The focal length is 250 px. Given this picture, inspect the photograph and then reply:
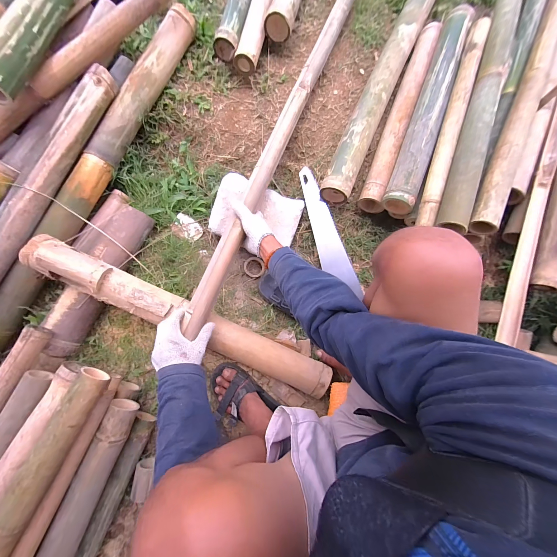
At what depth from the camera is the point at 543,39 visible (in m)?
0.691

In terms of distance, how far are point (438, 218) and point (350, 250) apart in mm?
265

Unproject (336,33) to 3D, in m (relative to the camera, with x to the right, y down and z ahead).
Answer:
(0.177, -0.750, 0.757)

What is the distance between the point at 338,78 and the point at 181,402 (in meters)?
1.021

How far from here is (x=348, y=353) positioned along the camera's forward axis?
33.0cm

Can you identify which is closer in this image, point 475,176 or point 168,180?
point 475,176

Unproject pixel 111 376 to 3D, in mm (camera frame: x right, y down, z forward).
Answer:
(-389, 229, 575)

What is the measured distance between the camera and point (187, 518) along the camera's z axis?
197 mm

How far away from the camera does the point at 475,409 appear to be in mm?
176

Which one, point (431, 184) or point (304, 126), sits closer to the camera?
point (431, 184)

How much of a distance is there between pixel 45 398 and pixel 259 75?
1.047m

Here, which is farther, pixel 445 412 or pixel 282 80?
pixel 282 80

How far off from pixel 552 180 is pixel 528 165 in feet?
0.222

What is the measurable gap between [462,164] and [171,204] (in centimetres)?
78.0

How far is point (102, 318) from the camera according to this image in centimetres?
73.5

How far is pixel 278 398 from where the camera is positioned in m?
0.711

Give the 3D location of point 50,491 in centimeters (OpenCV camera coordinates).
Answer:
(-46.9, 43.8, 50.7)

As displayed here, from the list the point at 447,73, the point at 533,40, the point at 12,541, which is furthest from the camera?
the point at 533,40

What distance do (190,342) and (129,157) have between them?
64.1cm

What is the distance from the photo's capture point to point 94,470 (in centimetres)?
55.1

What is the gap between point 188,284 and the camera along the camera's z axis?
0.745m

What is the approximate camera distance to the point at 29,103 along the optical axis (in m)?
0.640

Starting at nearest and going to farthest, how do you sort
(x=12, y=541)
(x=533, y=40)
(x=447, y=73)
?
1. (x=12, y=541)
2. (x=447, y=73)
3. (x=533, y=40)
